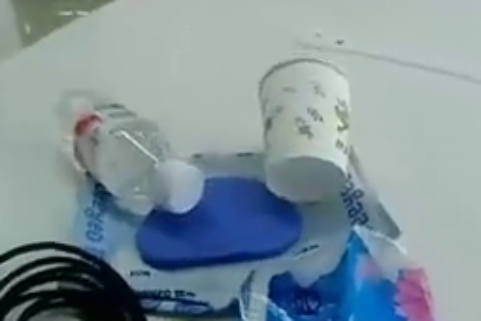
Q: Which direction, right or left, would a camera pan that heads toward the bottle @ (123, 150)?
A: left
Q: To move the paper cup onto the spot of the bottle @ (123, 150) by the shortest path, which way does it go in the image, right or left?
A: left
